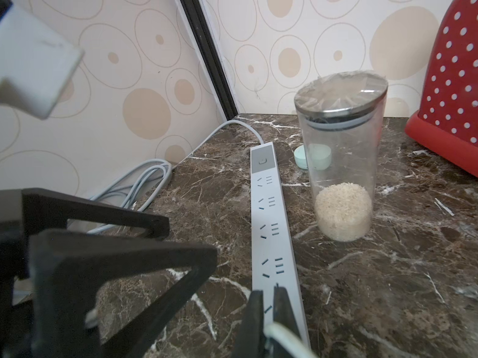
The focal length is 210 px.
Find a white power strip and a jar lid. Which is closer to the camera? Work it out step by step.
White power strip: at (272, 253), depth: about 21.5 cm
Jar lid: at (342, 95), depth: about 15.0 cm
Compare the depths: 15.0 < 21.5
Closer: jar lid
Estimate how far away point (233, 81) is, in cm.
58.5
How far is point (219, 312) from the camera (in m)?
0.217
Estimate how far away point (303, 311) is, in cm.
17.4
